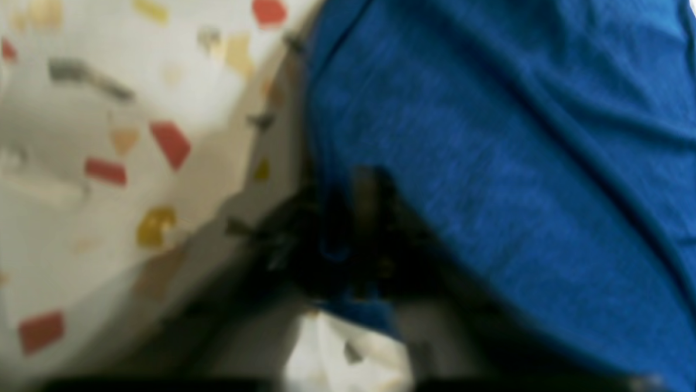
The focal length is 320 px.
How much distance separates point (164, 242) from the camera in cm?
9.3

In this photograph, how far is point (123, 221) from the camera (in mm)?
89

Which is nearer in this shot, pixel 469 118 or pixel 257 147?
pixel 257 147

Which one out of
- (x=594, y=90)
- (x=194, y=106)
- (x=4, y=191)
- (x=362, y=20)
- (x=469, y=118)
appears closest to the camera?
(x=4, y=191)

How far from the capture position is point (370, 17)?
4.95 inches

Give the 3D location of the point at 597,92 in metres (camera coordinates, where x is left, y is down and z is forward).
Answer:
(-0.140, -0.058, 0.180)

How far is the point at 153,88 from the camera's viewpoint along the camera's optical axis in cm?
9.6

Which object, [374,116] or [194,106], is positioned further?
[374,116]

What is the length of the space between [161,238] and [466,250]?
117 millimetres

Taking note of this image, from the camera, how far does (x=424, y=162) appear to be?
0.438ft

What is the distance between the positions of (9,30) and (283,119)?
7.5 cm

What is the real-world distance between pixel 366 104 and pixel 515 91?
0.082 meters

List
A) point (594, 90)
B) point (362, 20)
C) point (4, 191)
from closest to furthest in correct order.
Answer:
1. point (4, 191)
2. point (362, 20)
3. point (594, 90)

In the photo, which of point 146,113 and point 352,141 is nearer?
point 146,113

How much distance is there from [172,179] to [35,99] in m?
0.038

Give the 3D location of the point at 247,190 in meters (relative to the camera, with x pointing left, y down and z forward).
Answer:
(0.034, -0.002, 0.106)

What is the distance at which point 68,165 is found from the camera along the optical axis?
85 millimetres

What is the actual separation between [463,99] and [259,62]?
0.088 m

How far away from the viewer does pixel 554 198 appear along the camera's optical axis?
6.34 inches

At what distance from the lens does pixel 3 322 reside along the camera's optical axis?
0.068 meters

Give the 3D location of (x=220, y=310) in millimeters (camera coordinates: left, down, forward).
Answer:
(25, 22, 61)

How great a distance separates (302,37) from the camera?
4.69 inches
